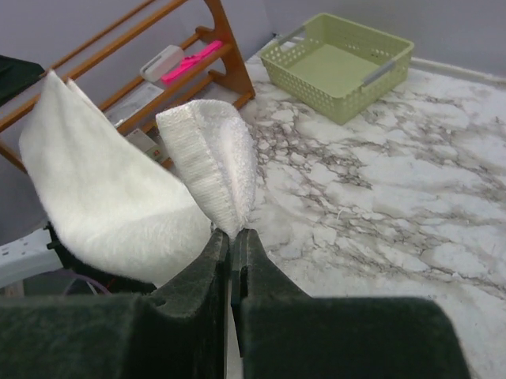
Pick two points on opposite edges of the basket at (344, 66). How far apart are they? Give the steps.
Physical size ≈ 23.1 cm
Edges: (292, 95), (380, 31)
Size in pixels = √((380 − 292)² + (95 − 31)²) = 109 px
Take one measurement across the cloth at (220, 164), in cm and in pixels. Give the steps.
Physical size ≈ 3.4 cm
Edges: (184, 182), (254, 149)
Size in pixels = √((254 − 184)² + (182 − 149)²) = 77 px
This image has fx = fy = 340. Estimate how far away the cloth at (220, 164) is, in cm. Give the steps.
Depth = focal length × physical size ÷ size in pixels = 340 × 3.4 ÷ 77 = 15.0 cm
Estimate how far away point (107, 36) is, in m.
0.689
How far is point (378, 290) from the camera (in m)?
0.494
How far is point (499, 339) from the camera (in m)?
0.415
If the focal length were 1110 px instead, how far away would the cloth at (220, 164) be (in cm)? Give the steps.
Depth = focal length × physical size ÷ size in pixels = 1110 × 3.4 ÷ 77 = 49.0 cm
